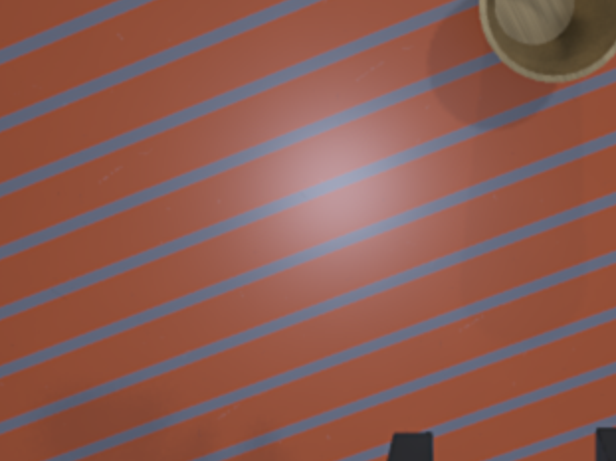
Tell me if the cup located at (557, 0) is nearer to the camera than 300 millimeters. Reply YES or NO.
NO
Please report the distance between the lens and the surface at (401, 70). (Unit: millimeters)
Depth: 461 millimeters.
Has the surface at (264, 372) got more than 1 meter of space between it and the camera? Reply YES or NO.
NO
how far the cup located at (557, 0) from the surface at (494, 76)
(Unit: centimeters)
5.3 centimeters or so.
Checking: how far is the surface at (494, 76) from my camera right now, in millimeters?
The depth is 454 millimeters.
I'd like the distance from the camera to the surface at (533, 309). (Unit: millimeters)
Around 486 millimeters.
